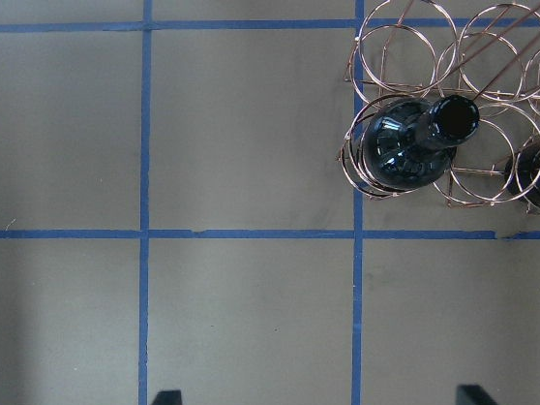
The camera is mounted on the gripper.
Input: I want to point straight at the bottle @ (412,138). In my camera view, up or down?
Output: Up.
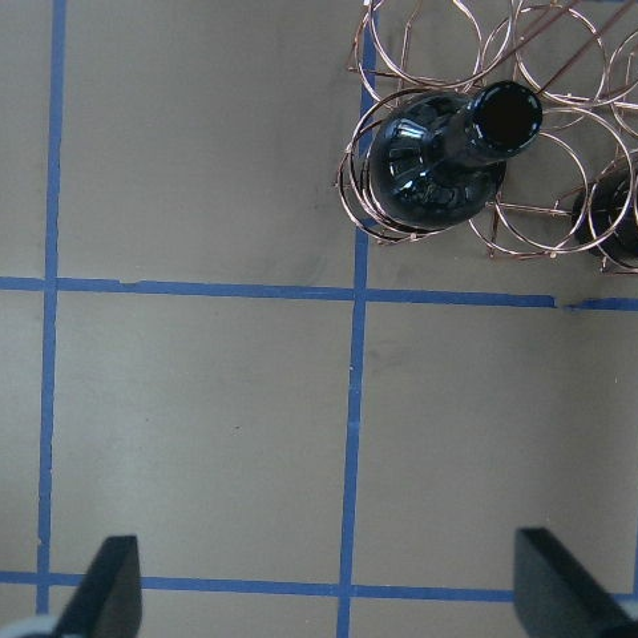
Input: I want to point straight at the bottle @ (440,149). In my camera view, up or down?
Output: Up.
